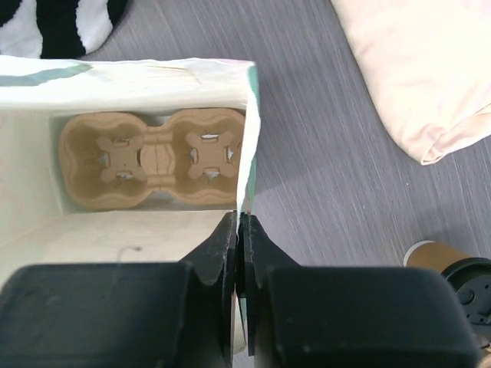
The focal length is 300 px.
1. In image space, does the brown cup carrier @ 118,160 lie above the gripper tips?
Yes.
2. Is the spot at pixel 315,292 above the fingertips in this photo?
No.
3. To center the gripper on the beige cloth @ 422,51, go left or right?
Right.
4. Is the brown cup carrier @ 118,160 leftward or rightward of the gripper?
Left.
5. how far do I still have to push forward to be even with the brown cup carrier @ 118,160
15.9 cm.
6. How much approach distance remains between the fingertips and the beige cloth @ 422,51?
25.0 cm.
